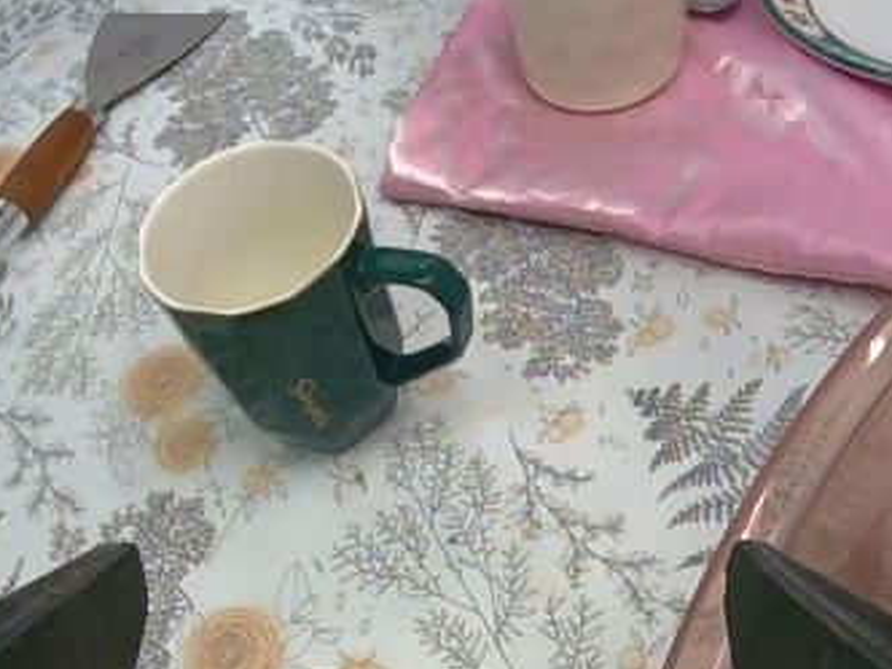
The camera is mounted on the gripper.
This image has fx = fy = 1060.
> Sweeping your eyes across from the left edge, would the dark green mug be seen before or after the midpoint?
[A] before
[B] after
A
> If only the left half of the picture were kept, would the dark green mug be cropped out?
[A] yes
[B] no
B
